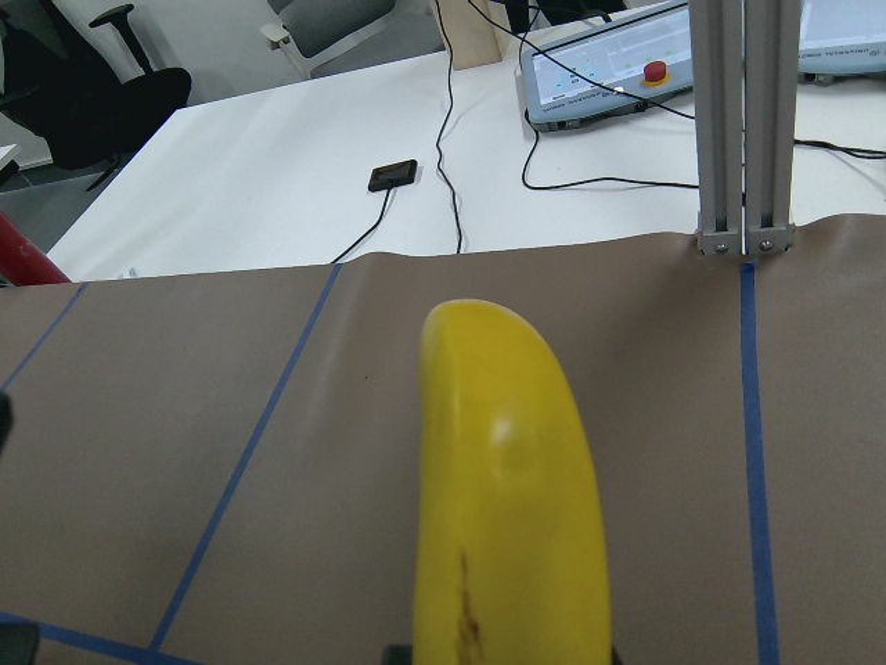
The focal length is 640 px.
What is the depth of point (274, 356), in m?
0.629
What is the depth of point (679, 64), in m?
0.863
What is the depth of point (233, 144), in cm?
125.5
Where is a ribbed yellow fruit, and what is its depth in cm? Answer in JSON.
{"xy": [512, 585], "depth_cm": 12.3}
